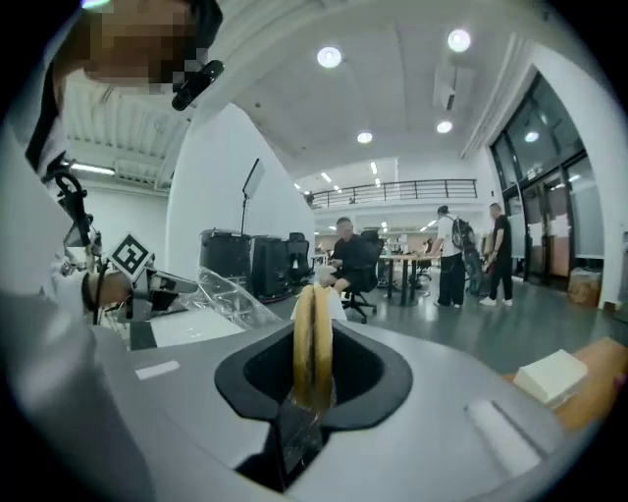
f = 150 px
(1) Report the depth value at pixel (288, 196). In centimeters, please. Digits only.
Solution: 373.7
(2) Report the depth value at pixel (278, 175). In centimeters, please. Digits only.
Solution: 333.3
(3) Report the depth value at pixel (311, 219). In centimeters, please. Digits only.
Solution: 501.7
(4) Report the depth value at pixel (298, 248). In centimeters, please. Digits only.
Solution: 275.5
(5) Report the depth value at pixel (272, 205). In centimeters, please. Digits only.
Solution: 306.4
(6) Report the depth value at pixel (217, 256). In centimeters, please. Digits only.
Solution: 143.0
